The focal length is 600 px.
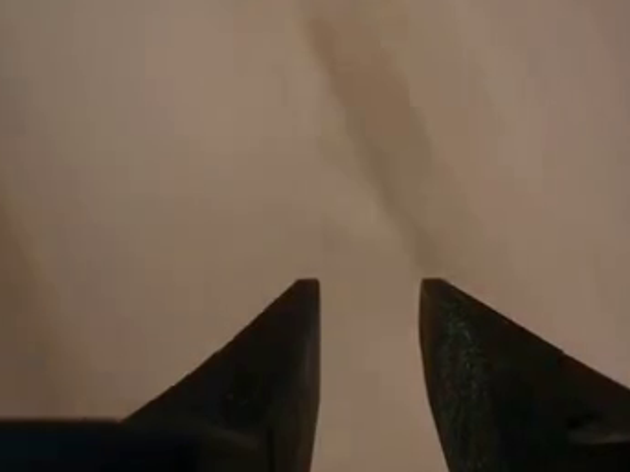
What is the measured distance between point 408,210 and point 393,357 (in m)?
0.05

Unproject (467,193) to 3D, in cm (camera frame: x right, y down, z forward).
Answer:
(5.2, -1.5, 20.3)

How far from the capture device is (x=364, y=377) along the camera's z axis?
0.662 feet

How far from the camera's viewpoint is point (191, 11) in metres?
0.19

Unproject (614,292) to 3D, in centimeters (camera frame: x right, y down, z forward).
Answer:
(10.5, 2.0, 20.7)

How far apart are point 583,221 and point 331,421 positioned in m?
0.11

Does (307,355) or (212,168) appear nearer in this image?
(307,355)

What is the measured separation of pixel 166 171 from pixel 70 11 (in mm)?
61

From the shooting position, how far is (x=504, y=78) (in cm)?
20.3

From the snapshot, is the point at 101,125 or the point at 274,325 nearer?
the point at 274,325

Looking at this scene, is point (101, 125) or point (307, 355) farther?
point (101, 125)

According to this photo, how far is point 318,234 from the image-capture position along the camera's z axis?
0.654 feet

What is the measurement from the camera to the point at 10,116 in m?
0.19

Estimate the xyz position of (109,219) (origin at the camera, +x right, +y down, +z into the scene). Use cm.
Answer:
(-6.7, -0.5, 19.4)

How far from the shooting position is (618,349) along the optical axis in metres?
0.21

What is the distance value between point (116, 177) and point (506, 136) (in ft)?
0.43

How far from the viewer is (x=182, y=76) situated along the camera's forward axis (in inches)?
7.66

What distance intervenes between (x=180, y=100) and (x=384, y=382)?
0.12m

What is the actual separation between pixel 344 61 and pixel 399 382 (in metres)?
0.11

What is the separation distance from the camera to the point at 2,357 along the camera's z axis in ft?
0.63

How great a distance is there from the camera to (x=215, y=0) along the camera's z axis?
195 mm
